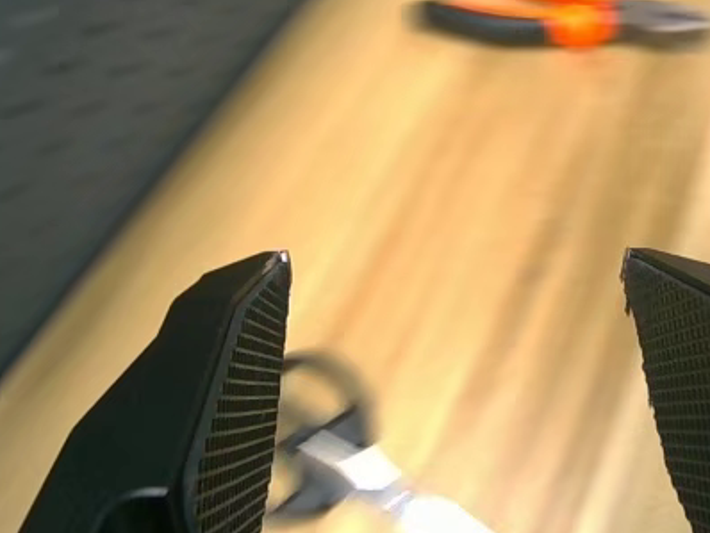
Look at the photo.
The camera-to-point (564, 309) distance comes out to 28.6 cm.
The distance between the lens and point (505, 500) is 25.7 cm.
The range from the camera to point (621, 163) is 31.3 cm.
